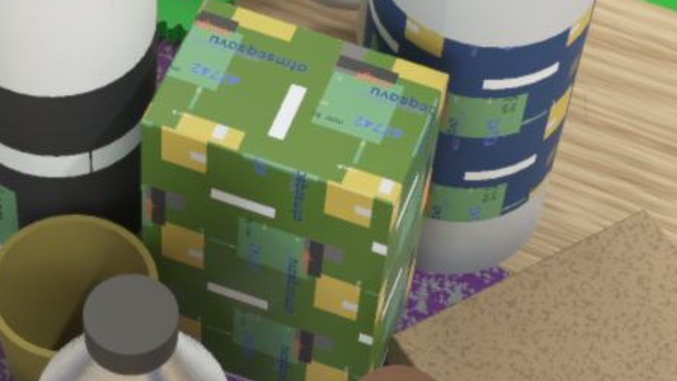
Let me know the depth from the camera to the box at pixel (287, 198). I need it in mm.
756 mm.
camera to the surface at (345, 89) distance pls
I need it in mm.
764 mm.
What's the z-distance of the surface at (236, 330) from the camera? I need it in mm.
840 mm.
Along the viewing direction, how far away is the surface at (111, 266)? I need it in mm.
826 mm.
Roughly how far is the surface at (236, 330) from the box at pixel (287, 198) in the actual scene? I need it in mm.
102 mm.
